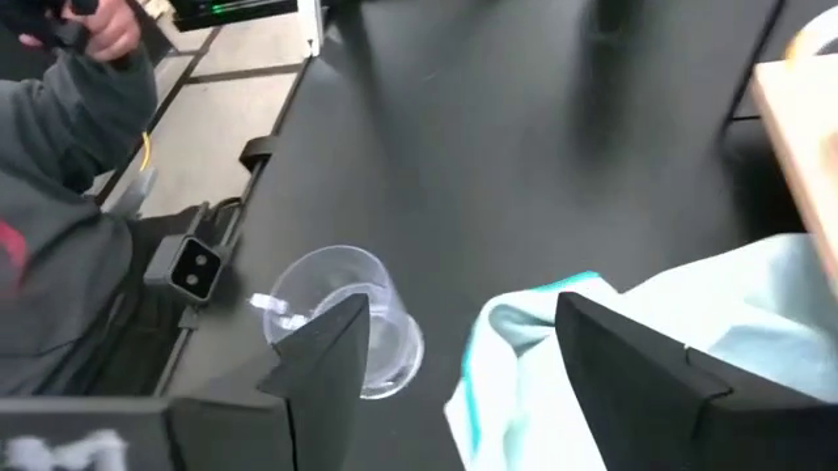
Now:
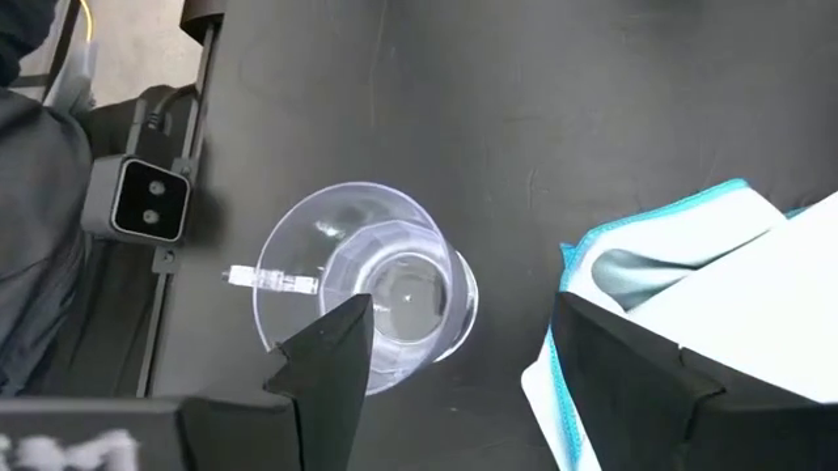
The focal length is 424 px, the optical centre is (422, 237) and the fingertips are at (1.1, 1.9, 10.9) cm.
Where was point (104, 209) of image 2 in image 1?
[163, 269]
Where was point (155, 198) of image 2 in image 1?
[198, 267]
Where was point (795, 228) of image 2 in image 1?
[623, 299]
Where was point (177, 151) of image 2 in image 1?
[218, 239]
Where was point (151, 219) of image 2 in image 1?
[192, 281]
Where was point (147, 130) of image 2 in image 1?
[204, 221]
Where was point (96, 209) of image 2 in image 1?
[158, 269]
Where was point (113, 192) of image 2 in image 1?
[172, 258]
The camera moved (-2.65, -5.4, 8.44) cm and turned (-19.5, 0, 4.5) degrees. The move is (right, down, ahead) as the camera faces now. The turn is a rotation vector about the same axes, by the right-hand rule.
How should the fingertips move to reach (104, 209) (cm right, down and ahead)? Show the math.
Same point in image 1: (163, 269)
Lens distortion: small
Without the rotation = (163, 269) rotated by (19.5, 0, -4.5) degrees = (154, 143)
Shift in y = 143 - 209 = -66 px
Pixels from centre = 143 - 237 = -94 px
Depth = (focal length * move down - pixels from centre * move ahead) / shift = (424 * (-5.4) - (-94) * 8.44) / (-66) = (-2289.6 - (-793.36)) / (-66) = -1496.24 / (-66) = 22.7 cm
Right of the camera ≈ -17.3 cm
Down from the camera ≈ -1.5 cm
Offset = (right, down, depth) - fingertips = (-17.3, -1.5, 22.7) - (1.1, 1.9, 10.9) = (-18.4, -3.4, 11.8) cm
Is that point where the fingertips would close? no
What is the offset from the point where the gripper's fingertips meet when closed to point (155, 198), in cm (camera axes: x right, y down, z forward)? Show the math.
Same point in image 1: (198, 267)
Lens distortion: small
Without the rotation = (198, 267) rotated by (19.5, 0, -4.5) degrees = (189, 138)
Shift in y = 138 - 198 = -60 px
Pixels from centre = 138 - 237 = -99 px
Depth = (focal length * move down - pixels from centre * move ahead) / shift = (424 * (-5.4) - (-99) * 8.44) / (-60) = (-2289.6 - (-835.56)) / (-60) = -1454.04 / (-60) = 24.2 cm
Right of the camera ≈ -15.4 cm
Down from the camera ≈ -2.3 cm
Offset = (right, down, depth) - fingertips = (-15.4, -2.3, 24.2) - (1.1, 1.9, 10.9) = (-16.5, -4.2, 13.3) cm
Is that point where the fingertips would close? no
